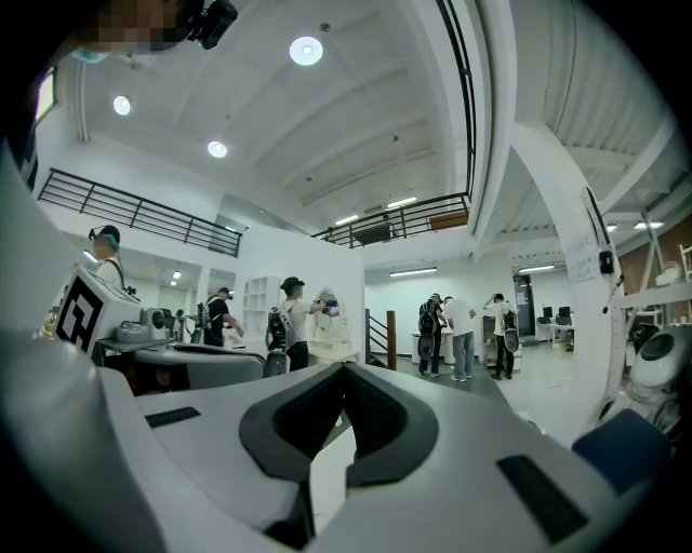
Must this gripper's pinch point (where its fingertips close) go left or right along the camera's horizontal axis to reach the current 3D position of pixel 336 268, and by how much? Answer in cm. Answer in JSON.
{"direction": "left", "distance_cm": 13.4}

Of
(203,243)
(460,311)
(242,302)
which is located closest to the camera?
(460,311)

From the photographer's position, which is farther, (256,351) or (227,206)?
(227,206)

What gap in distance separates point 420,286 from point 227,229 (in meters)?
6.01

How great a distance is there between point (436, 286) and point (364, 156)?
15.305ft

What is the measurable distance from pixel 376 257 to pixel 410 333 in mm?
2070

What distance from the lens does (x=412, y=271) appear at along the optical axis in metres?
3.94

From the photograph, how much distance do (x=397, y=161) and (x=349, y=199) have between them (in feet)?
8.72

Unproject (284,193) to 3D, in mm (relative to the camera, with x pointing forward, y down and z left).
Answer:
(6316, -3800, 2667)

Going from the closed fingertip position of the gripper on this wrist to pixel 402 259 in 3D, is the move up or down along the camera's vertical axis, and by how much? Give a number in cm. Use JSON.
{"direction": "up", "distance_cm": 53.1}

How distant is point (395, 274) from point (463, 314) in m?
2.07

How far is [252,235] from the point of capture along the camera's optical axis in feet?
13.20

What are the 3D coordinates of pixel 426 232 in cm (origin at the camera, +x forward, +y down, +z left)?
(346.9, -113.0, -184.6)

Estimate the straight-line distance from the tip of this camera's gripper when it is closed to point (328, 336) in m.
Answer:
2.24

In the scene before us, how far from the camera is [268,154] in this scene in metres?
4.38

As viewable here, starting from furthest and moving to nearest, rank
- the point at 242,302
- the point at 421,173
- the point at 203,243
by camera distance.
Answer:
the point at 421,173, the point at 203,243, the point at 242,302

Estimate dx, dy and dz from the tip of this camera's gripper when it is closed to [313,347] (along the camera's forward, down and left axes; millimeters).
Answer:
(2046, 860, 459)

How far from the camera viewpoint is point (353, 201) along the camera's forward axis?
267.91 inches

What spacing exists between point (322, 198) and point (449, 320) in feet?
21.54

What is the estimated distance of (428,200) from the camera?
3301 millimetres

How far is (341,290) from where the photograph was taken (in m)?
2.24

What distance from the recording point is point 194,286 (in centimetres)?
348.8

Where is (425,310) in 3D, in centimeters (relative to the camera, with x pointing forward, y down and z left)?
(285.5, 54.2, -147.3)

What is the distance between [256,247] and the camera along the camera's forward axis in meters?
3.73

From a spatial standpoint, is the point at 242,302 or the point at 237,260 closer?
the point at 242,302

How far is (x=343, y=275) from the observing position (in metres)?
2.26
